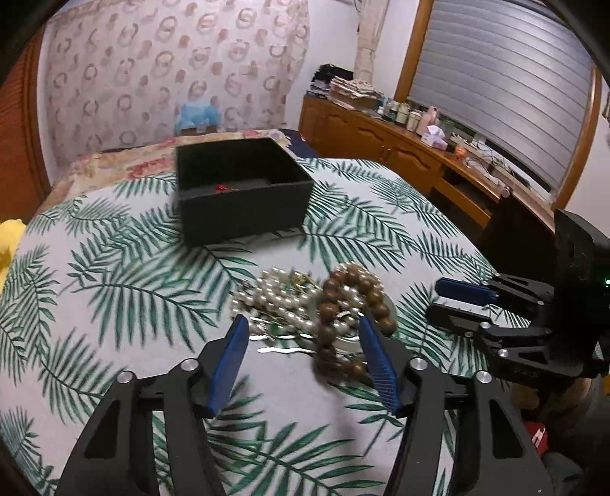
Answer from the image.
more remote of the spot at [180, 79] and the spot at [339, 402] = The spot at [180, 79].
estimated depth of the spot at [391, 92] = 1511 millimetres.
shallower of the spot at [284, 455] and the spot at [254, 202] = The spot at [284, 455].
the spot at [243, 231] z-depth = 220 millimetres.
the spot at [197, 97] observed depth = 1437 millimetres.
